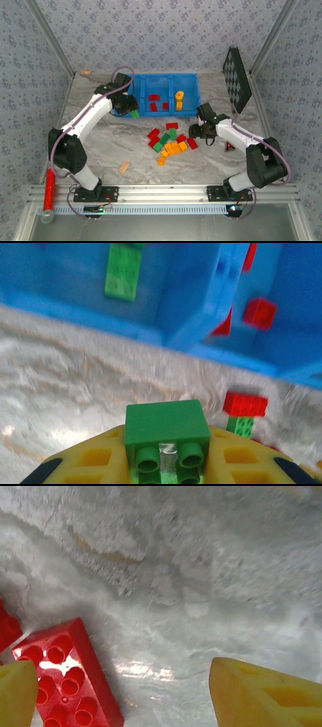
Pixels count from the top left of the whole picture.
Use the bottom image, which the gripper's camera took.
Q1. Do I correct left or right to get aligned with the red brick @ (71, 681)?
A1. Should be left.

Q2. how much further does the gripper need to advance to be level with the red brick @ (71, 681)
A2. 1.0 inches or so.

